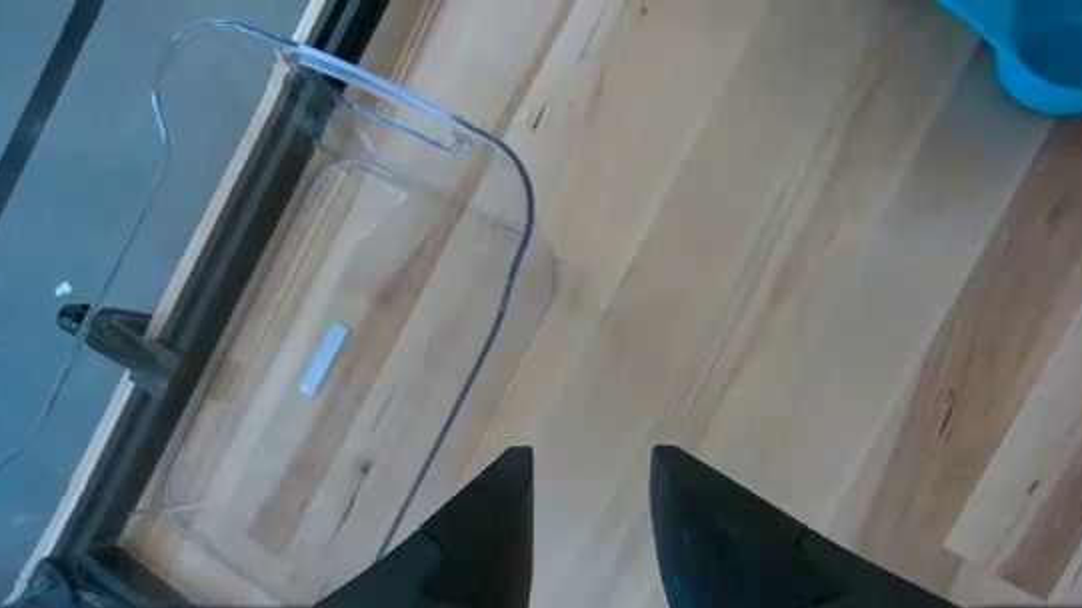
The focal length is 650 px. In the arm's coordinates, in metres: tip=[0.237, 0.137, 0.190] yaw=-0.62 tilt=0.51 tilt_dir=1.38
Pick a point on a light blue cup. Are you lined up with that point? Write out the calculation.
Light blue cup: at (1081, 49)
Where the gripper would land: (664, 453)
Offset right in the image ≈ 0.180 m
Offset up in the image ≈ 0.171 m
Image right, in the arm's axes = (cos(yaw), sin(yaw)) = (cos(-0.62), sin(-0.62)) = (0.814, -0.581)
Image up, in the arm's axes = (-sin(yaw), cos(yaw)) = (0.581, 0.814)
Move = offset right × image right + offset up × image up = 0.180 × (0.814, -0.581) + 0.171 × (0.581, 0.814) = (0.246, 0.035) m
New position = tip + move = (0.237, 0.137) + (0.246, 0.035) = (0.483, 0.172) m
Distance to move = √(0.246² + 0.035²) = 0.248 m
Lined up (within 0.02 m)? 0.248 ≥ 0.02, so no
